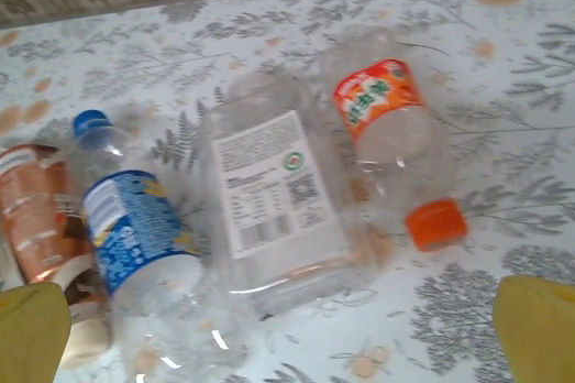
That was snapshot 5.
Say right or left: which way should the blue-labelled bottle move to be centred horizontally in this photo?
right

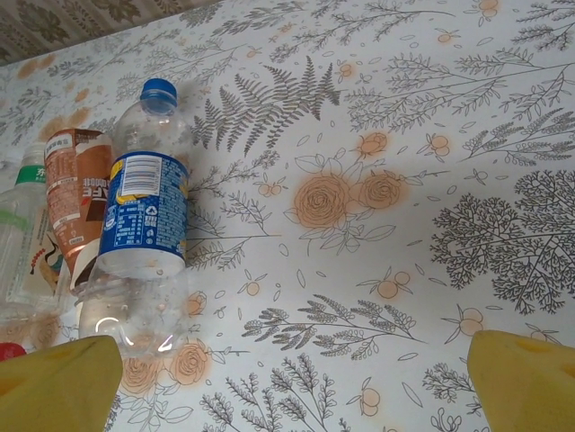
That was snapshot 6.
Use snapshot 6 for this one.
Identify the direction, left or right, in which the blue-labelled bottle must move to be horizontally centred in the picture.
right

